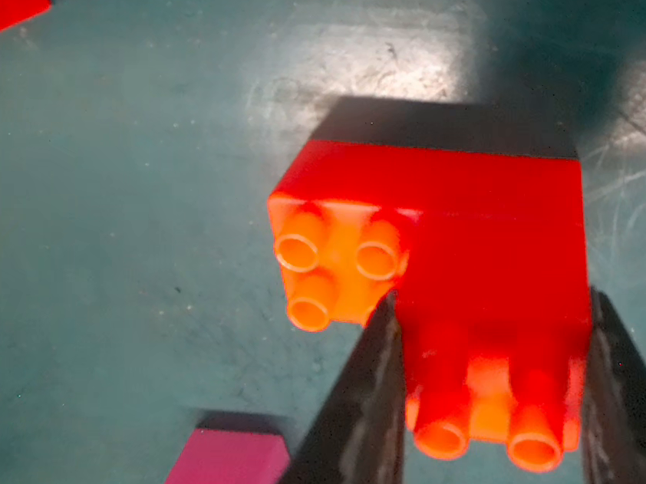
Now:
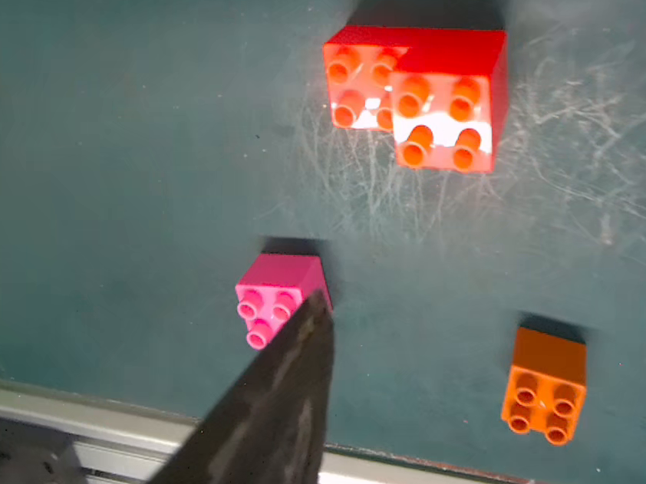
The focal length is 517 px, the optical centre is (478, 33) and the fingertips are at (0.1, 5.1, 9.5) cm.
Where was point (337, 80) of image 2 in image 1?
[295, 262]
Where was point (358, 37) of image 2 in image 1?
[332, 179]
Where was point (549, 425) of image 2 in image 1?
out of view
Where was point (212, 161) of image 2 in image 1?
[108, 318]
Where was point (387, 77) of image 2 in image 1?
[380, 261]
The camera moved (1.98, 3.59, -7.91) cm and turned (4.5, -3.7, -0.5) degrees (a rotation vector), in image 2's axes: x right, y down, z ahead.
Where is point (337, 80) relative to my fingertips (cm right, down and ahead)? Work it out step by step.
Match in image 1: (295, 262)
Lens distortion: small
Corrected for the turn = (295, 262) rotated by (-4.5, 3.7, 0.5) degrees = (323, 305)
Parallax in y = 305 − 80 = 225 px
Pixels from centre = 305 − 33 = 272 px
Depth = (focal length × move down − pixels from centre × move ahead) ÷ parallax = (517 × 3.59 − 272 × (-7.91)) ÷ 225 = (1856.03 − (-2151.52)) ÷ 225 = 4007.55 ÷ 225 = 17.8 cm
Right of the camera = (x − centre x) × depth ÷ focal length = (337 − 478) × 17.8 ÷ 517 = -4.9 cm
Down from the camera = (y − centre y) × depth ÷ focal length = (80 − 33) × 17.8 ÷ 517 = 1.6 cm
From the fingertips = (right, down, depth) − fingertips = (-4.9, 1.6, 17.8) − (0.1, 5.1, 9.5) = (-5.0, -3.5, 8.3) cm
Between the fingers? no
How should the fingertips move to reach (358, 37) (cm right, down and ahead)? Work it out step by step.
Match in image 1: (332, 179)
Lens distortion: small
Corrected for the turn = (332, 179) rotated by (-4.5, 3.7, 0.5) degrees = (363, 220)
Parallax in y = 220 − 37 = 183 px
Pixels from centre = 220 − 33 = 187 px
Depth = (focal length × move down − pixels from centre × move ahead) ÷ parallax = (517 × 3.59 − 187 × (-7.91)) ÷ 183 = (1856.03 − (-1479.17)) ÷ 183 = 3335.2 ÷ 183 = 18.2 cm
Right of the camera = (x − centre x) × depth ÷ focal length = (358 − 478) × 18.2 ÷ 517 = -4.2 cm
Down from the camera = (y − centre y) × depth ÷ focal length = (37 − 33) × 18.2 ÷ 517 = 0.1 cm
From the fingertips = (right, down, depth) − fingertips = (-4.2, 0.1, 18.2) − (0.1, 5.1, 9.5) = (-4.3, -5.0, 8.7) cm
Between the fingers? no
